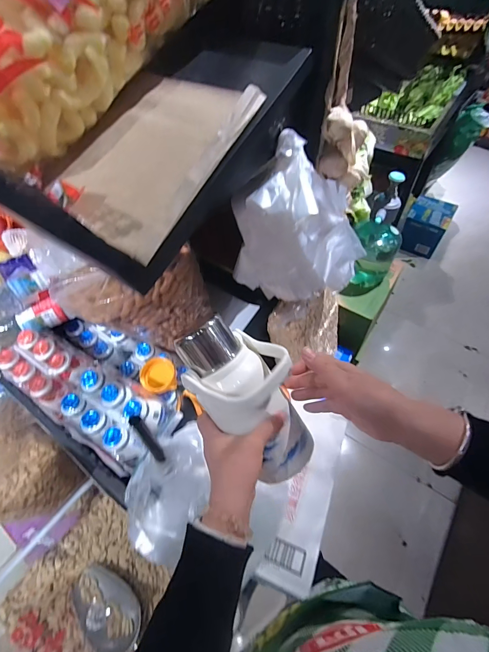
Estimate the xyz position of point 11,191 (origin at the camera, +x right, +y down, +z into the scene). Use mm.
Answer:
(-275, -160, 383)

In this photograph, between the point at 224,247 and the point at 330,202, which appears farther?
the point at 224,247

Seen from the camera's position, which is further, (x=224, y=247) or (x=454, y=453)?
(x=224, y=247)

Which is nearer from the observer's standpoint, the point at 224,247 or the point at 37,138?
the point at 37,138

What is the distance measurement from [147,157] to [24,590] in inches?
31.67

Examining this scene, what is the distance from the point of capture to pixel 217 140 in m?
0.39

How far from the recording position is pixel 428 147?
62.68 inches

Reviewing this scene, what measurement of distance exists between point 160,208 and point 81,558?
0.71m

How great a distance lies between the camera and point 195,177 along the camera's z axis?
380mm

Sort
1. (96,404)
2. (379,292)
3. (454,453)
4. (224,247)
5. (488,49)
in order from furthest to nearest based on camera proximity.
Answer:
(488,49)
(379,292)
(224,247)
(96,404)
(454,453)

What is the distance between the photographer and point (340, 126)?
515mm

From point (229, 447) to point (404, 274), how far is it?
203.2 centimetres

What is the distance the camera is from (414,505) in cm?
124.0

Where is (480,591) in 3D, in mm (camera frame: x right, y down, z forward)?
(579, 650, 792)

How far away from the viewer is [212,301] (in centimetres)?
86.5

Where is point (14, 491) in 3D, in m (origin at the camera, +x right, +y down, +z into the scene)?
(-0.476, 0.343, 0.671)

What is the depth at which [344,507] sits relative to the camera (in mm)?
1260

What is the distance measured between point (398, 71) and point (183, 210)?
62.2 cm

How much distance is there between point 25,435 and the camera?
0.73 m

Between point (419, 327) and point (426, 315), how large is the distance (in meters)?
0.09

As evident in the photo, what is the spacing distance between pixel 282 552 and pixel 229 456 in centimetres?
39.4

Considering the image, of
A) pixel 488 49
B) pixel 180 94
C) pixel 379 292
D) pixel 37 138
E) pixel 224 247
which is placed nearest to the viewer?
pixel 37 138

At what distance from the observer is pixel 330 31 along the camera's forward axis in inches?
17.88
